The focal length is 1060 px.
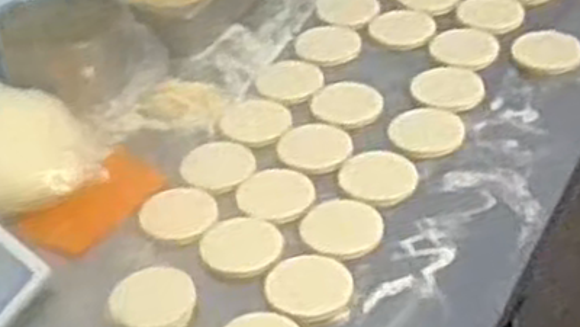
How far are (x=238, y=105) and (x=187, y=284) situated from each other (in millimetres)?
366

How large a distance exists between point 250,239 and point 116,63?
0.43 m

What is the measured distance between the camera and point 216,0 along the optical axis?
1.62 meters

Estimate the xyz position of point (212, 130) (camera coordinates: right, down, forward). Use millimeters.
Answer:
(-106, -46, 1451)

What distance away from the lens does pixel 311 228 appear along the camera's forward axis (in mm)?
1270

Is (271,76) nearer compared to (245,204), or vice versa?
(245,204)

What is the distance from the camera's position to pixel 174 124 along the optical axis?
58.06 inches

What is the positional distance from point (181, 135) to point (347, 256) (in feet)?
1.13

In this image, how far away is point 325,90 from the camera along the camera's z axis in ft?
4.82

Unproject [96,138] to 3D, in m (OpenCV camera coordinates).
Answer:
(-0.266, -0.034, 1.448)

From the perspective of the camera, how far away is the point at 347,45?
1.55 metres

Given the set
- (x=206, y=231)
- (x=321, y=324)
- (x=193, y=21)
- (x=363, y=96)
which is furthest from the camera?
(x=193, y=21)

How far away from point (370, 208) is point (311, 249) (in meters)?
0.10

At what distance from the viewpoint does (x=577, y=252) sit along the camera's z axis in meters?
2.17

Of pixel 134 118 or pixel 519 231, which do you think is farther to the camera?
pixel 134 118

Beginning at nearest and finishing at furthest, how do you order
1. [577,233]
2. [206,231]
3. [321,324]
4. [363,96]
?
1. [321,324]
2. [206,231]
3. [363,96]
4. [577,233]

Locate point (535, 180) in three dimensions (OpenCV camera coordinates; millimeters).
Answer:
(300, 22, 1300)

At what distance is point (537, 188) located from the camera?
4.236 ft

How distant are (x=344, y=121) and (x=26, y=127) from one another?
423mm

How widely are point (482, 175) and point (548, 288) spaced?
0.90 metres

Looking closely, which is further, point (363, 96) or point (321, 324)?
point (363, 96)

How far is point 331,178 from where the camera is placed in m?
1.33

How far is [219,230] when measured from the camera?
1.27m
